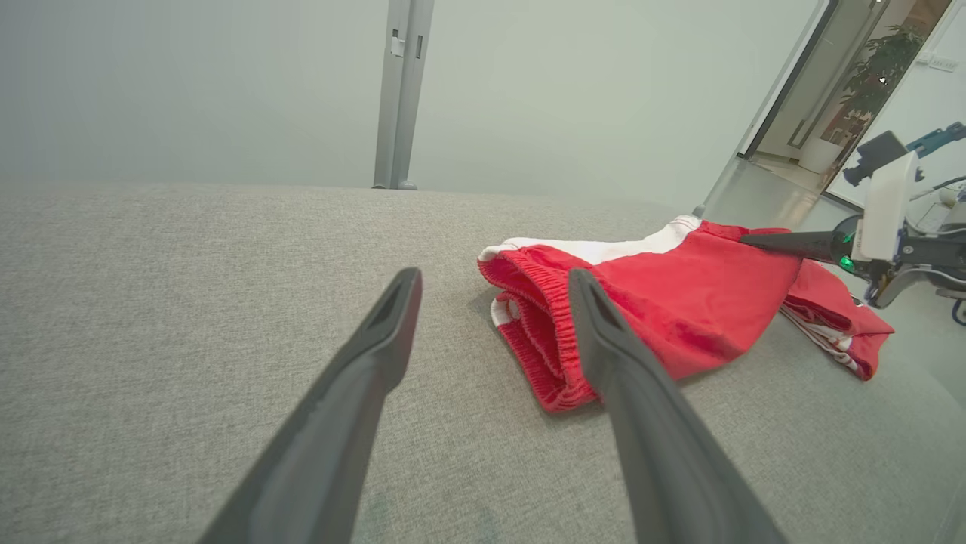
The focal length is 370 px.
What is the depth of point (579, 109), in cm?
80.4
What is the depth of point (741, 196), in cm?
247.5
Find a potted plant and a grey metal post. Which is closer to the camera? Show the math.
Potted plant: pixel (876, 71), depth ≈ 289.3 cm
Grey metal post: pixel (401, 91), depth ≈ 64.4 cm
Compare the depths: 64.4 < 289.3
Answer: grey metal post
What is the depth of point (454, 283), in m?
0.28
